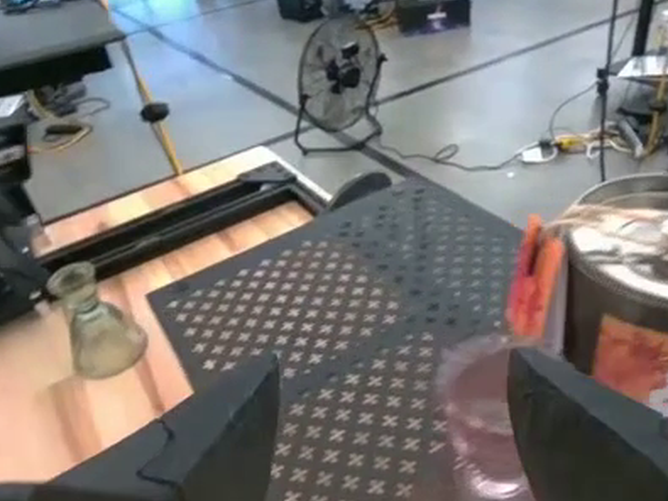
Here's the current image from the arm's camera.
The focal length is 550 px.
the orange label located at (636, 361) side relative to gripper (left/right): right
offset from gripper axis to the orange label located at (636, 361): 8.5 cm right, 3.4 cm down
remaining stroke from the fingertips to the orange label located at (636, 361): 6.4 cm
